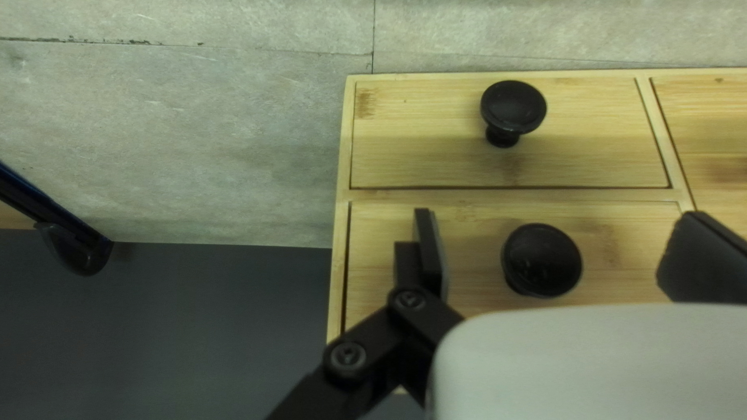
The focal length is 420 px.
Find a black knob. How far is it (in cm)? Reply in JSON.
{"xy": [543, 260], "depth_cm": 16.6}
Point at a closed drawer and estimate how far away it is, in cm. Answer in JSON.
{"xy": [467, 225], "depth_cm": 19.7}
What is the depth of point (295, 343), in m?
0.488
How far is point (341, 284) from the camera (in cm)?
18.8
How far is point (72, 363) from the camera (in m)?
0.478
